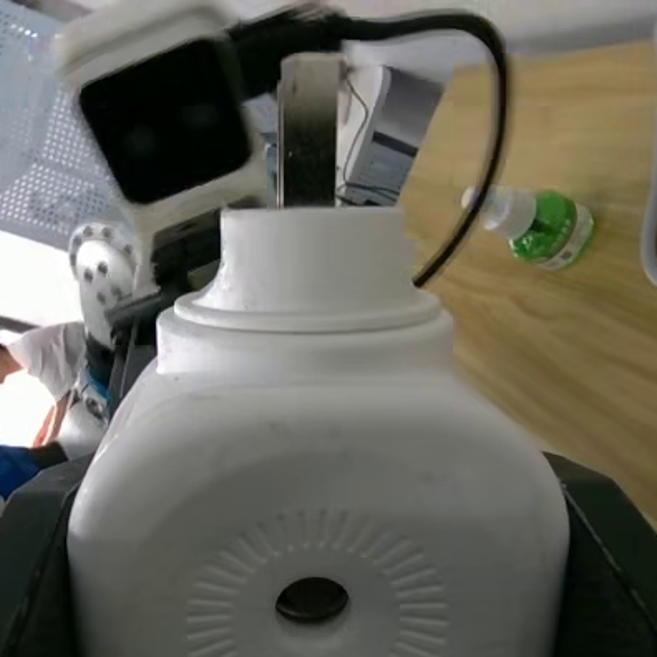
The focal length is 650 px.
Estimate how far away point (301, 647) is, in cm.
7.6
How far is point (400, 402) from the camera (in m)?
0.07
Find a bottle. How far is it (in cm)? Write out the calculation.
Location: (548, 228)
Opposite edges: (521, 259), (550, 190)
Apparent size = sqrt((550 - 521)^2 + (259 - 190)^2) = 75 px
True size: about 4.8 cm
Distance from the camera = focal length * true size / apparent size = 650 * 4.8 / 75 = 41.6 cm
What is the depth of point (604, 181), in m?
0.43
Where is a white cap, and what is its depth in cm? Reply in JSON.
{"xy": [508, 214], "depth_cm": 42.0}
